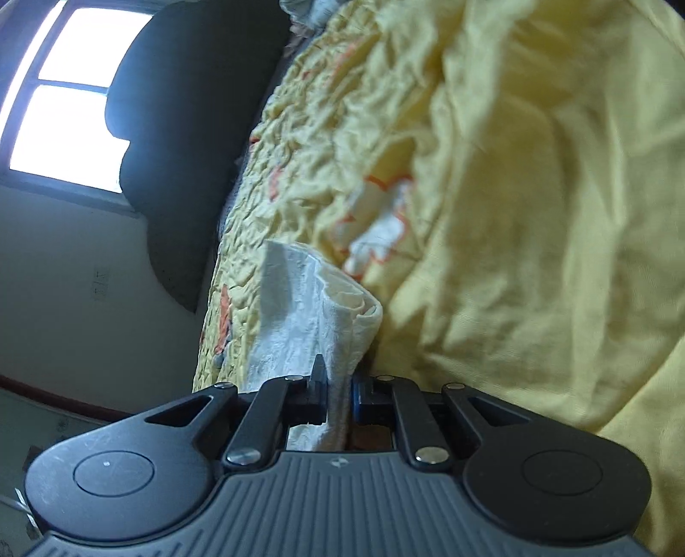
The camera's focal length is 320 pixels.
Question: Of the spot at pixel x=383, y=93 and the spot at pixel x=141, y=104, which lies nearer to the camera?
Answer: The spot at pixel x=383, y=93 is closest.

Question: Of the spot at pixel x=260, y=406 and the spot at pixel x=376, y=92, which lies nearer to the camera?
Answer: The spot at pixel x=260, y=406 is closest.

Question: Of the spot at pixel x=91, y=404 and the spot at pixel x=466, y=257, which lies nearer to the camera?
Answer: The spot at pixel x=466, y=257 is closest.

Question: distance camera the spot at pixel x=501, y=176
Answer: Estimated at 9.5 centimetres.

